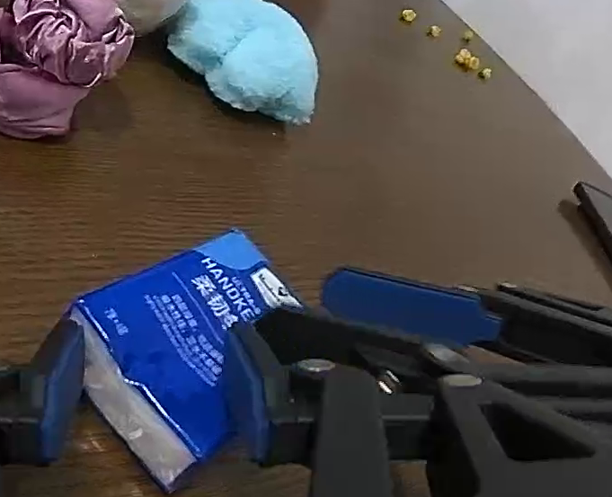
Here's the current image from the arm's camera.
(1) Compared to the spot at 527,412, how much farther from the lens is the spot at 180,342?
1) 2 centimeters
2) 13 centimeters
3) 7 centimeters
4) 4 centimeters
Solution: 3
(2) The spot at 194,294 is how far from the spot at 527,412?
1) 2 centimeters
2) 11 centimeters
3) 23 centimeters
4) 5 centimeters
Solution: 2
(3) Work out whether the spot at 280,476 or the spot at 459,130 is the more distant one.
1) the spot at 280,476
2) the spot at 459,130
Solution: 2
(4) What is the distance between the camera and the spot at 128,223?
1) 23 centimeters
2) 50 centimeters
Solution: 1
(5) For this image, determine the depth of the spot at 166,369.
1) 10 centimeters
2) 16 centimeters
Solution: 2
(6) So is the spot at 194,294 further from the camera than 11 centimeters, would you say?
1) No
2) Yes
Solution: 2
